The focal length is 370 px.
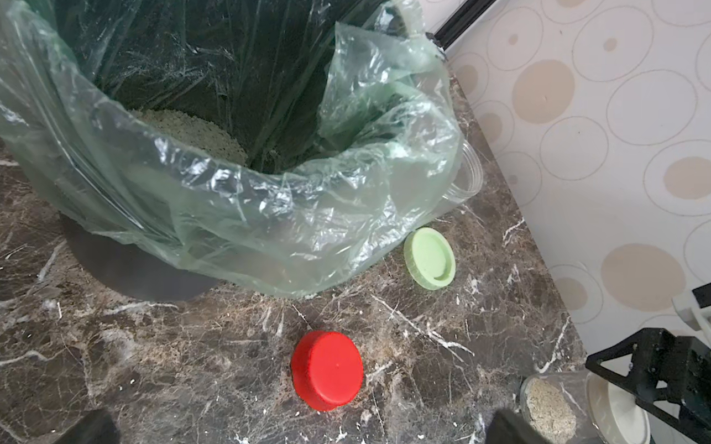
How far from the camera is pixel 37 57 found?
0.337 ft

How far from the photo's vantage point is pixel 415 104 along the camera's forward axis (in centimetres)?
18.9

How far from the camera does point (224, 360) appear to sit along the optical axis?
0.332m

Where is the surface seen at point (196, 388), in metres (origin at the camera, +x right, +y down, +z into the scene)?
(-0.141, 0.138, 0.310)

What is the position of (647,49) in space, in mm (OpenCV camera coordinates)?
(435, -247, 638)

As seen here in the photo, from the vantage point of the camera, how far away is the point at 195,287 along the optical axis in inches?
12.75

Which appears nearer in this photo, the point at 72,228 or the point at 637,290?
the point at 72,228

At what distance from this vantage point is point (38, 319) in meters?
0.258

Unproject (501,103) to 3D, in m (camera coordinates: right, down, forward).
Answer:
(0.284, -0.225, 0.801)

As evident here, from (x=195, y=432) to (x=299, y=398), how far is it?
0.334 ft

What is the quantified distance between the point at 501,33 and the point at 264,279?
0.785 metres

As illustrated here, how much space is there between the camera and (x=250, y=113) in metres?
0.342

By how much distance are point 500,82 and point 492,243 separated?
0.337 metres

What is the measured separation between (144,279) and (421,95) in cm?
25.7

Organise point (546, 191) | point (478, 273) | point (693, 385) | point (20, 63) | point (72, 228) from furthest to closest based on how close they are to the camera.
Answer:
point (546, 191) → point (478, 273) → point (693, 385) → point (72, 228) → point (20, 63)

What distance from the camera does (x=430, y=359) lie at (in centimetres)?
48.3

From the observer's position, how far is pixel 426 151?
0.186 meters

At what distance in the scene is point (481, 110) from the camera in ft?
2.731

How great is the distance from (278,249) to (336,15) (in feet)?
0.584

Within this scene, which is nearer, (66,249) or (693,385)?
(66,249)

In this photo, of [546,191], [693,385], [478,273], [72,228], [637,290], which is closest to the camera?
[72,228]

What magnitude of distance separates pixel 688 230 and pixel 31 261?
842 mm

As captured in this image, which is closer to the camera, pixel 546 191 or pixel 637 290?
pixel 637 290
